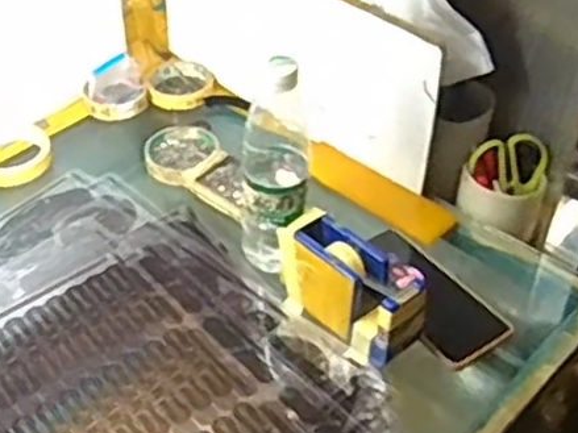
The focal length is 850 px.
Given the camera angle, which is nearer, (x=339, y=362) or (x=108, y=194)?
(x=339, y=362)

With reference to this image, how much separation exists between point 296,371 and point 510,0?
1.501ft

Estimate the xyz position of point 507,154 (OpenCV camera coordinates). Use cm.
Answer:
(23.0, -6.7, 93.1)

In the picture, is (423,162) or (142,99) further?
(142,99)

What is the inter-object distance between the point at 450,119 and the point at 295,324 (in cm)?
32.4

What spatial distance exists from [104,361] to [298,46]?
16.92 inches

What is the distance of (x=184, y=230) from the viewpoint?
0.909m

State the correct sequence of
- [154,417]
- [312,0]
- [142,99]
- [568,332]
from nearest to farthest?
1. [154,417]
2. [568,332]
3. [312,0]
4. [142,99]

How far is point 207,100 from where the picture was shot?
3.596 feet

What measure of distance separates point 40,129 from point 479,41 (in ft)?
1.729

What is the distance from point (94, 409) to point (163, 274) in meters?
0.167

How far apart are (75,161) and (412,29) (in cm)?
47.0

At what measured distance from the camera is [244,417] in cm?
73.3

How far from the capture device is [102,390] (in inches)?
29.43

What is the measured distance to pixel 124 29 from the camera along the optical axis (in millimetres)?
1122

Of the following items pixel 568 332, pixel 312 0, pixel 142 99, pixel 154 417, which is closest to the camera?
pixel 154 417

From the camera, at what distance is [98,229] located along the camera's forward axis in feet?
2.961

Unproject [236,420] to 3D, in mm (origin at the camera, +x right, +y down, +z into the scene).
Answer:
(-46, 171, 730)

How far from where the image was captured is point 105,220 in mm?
920

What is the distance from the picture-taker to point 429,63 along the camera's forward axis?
84.7cm

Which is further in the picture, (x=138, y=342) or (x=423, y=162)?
(x=423, y=162)

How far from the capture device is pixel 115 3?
43.22 inches

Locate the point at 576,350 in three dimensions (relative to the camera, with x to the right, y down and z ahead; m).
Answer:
(0.258, 0.120, 0.815)
